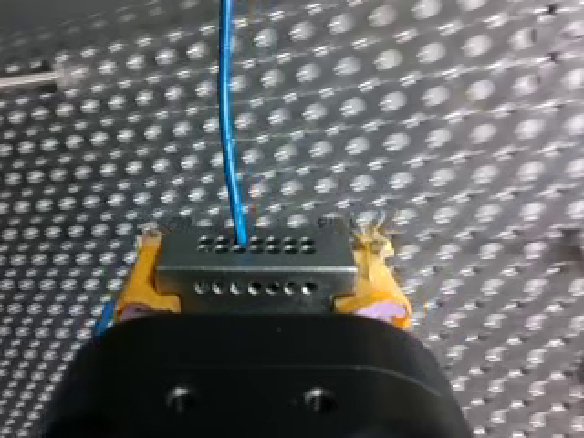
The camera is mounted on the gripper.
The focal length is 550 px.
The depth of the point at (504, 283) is 0.306 m.
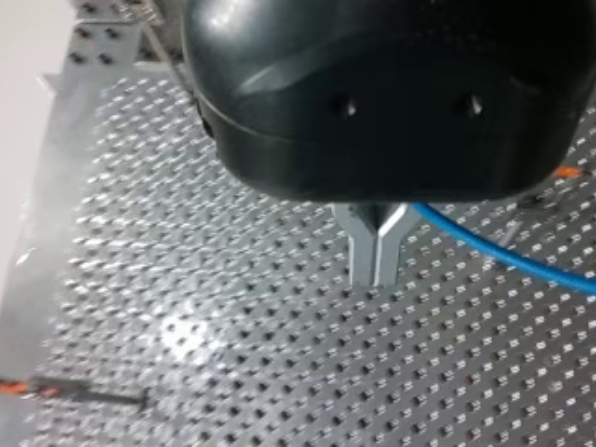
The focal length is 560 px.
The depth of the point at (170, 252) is 0.492 m.
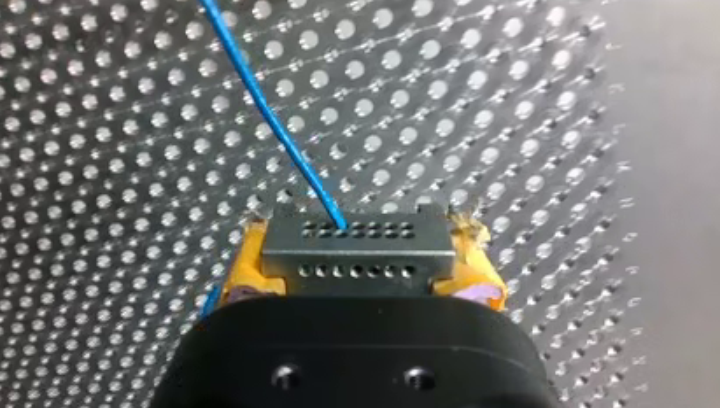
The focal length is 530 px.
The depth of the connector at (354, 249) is 0.121 m.
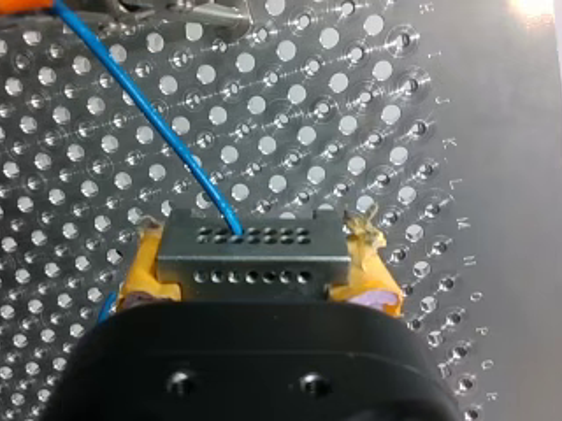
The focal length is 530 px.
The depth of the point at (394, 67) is 0.269 m.
